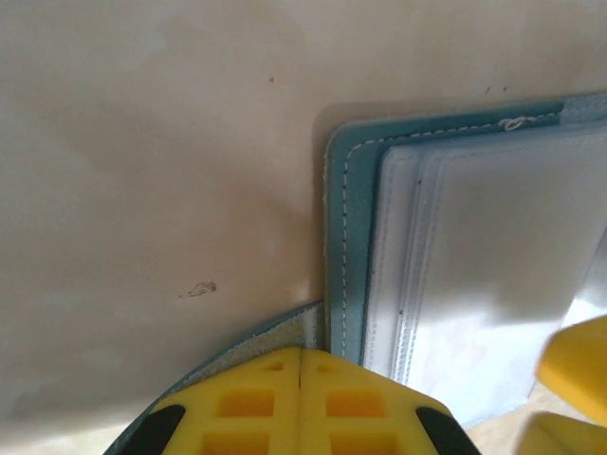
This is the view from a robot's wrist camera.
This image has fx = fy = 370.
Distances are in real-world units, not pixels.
Pixel (552, 107) and pixel (297, 26) are 63 mm apart.
Pixel (85, 404) has a depth from the camera of 80 mm.
The range from the camera to pixel (288, 102) is 66 mm.
